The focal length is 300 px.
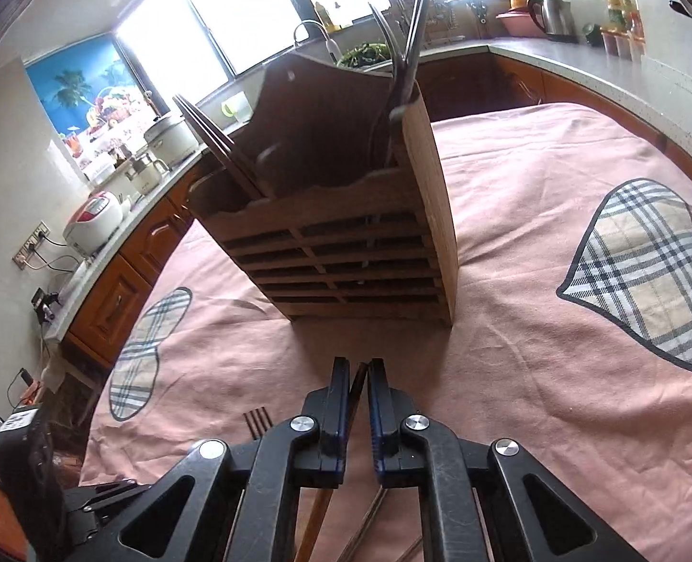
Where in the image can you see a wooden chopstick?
[357,385]

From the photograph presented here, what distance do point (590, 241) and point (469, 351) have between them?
0.455ft

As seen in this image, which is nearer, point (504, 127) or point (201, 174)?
point (504, 127)

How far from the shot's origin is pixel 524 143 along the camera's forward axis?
0.966 ft

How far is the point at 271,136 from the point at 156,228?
114.9 centimetres

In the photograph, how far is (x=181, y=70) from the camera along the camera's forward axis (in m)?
1.54

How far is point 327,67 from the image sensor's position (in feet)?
0.46

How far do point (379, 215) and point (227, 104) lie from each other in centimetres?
172.5

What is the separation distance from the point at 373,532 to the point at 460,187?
1.004ft

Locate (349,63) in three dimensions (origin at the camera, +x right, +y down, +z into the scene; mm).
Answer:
(6, -1043, 1129)

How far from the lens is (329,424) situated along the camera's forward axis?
7.9 cm

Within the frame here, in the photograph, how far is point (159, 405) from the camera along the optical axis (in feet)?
0.79

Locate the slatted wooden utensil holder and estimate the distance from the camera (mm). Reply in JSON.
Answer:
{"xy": [349, 249], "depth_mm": 162}

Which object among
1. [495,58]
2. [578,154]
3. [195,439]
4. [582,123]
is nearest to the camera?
[195,439]

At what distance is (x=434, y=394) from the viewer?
0.16 metres

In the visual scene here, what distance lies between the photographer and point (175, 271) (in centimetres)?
43.4

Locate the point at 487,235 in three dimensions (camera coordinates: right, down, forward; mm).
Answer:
(117, -38, 223)

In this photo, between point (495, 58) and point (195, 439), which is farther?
point (495, 58)

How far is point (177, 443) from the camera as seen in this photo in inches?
7.92
